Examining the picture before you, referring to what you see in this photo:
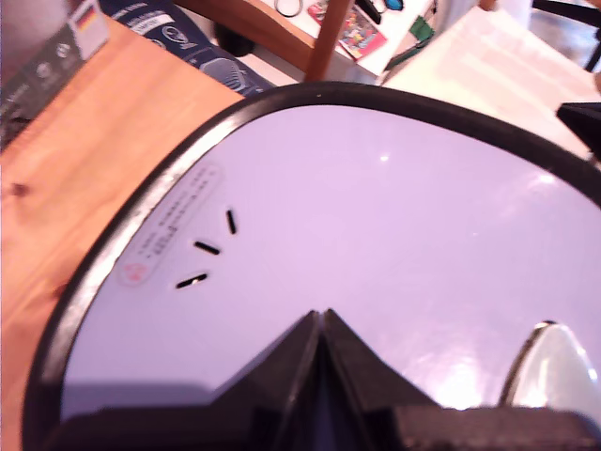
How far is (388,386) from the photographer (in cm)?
8.5

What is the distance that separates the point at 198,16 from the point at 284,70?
0.492 m

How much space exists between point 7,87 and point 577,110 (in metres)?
0.452

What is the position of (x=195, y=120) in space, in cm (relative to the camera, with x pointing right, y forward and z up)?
(-10.6, 41.4, 10.1)

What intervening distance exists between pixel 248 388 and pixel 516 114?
3.003ft

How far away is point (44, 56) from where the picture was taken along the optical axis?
1.180 ft

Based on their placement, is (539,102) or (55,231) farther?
(539,102)

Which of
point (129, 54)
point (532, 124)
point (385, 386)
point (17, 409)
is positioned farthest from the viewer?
point (532, 124)

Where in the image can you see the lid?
(376,235)

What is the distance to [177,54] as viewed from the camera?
1.672ft

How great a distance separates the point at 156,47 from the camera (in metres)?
0.433

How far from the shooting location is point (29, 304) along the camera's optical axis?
33.5cm

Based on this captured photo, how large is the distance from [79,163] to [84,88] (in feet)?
0.251

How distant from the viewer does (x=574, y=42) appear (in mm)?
1620

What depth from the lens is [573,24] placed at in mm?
1655

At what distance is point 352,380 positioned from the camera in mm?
88

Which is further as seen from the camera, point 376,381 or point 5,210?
point 5,210

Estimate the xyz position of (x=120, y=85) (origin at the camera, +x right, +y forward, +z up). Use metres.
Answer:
(-0.176, 0.410, 0.134)
